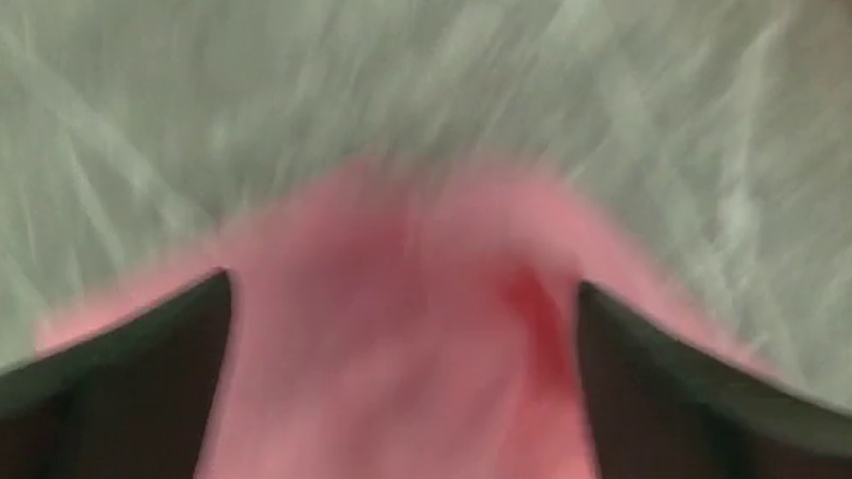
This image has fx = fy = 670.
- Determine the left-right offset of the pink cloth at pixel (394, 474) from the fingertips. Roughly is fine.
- left by 6mm
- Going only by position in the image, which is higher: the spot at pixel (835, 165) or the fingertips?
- the spot at pixel (835, 165)
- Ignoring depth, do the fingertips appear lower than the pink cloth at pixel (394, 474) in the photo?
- no
